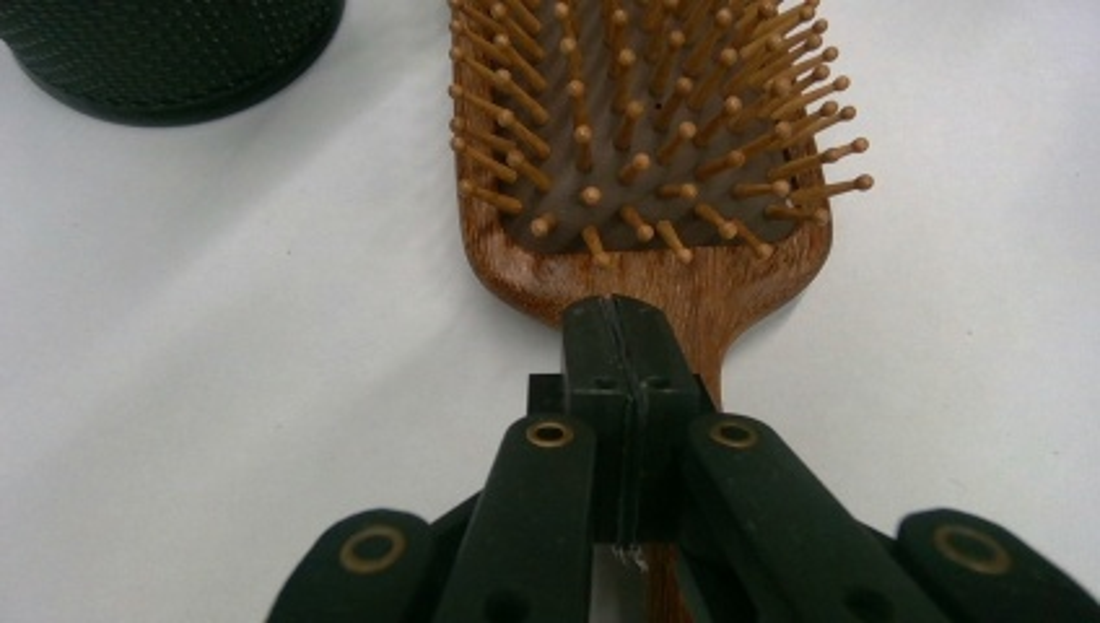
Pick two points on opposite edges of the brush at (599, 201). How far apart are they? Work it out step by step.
Physical span: about 7.3 cm
Endpoints: (460, 201), (828, 201)
Apparent span = 828 - 460 = 368 px
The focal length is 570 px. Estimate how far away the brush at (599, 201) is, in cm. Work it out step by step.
Distance from the camera = focal length * physical span / apparent span = 570 * 7.3 / 368 = 11.3 cm
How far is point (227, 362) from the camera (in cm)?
11.8
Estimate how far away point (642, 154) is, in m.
0.106
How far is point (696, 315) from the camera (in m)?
0.104
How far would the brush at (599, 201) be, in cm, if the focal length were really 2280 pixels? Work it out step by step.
Distance from the camera = focal length * physical span / apparent span = 2280 * 7.3 / 368 = 45.2 cm
